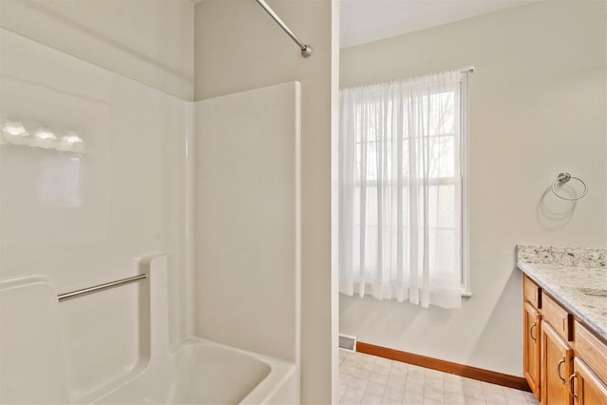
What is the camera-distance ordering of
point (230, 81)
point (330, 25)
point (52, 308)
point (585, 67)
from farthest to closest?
point (585, 67) → point (230, 81) → point (330, 25) → point (52, 308)

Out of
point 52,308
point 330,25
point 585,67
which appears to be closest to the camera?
point 52,308

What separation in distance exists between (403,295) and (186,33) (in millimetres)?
2367

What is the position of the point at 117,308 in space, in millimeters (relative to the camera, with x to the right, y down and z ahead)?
(-834, 474, 1282)

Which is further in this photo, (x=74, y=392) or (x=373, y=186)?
(x=373, y=186)

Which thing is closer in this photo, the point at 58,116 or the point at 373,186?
the point at 58,116

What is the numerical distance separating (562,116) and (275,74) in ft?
6.52

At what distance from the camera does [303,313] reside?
137cm

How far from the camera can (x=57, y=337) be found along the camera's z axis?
3.31ft

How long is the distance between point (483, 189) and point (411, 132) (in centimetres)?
68

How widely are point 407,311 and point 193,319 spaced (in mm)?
1684

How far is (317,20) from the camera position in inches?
53.5

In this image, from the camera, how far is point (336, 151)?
1.39 metres

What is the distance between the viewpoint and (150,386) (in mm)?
1326

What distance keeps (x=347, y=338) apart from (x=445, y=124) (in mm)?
1996

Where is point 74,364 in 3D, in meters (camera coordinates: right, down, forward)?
(-0.90, 0.63, 1.12)

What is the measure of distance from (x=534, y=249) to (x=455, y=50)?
1.59 m

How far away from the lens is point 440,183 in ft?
7.30

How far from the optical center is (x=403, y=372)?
2.25m

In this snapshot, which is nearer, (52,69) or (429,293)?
(52,69)

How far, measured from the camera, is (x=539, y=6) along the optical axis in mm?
2016

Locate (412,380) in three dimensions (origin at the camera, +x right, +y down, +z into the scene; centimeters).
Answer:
(82, 133, 214)

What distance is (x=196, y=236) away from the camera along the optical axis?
5.40 feet
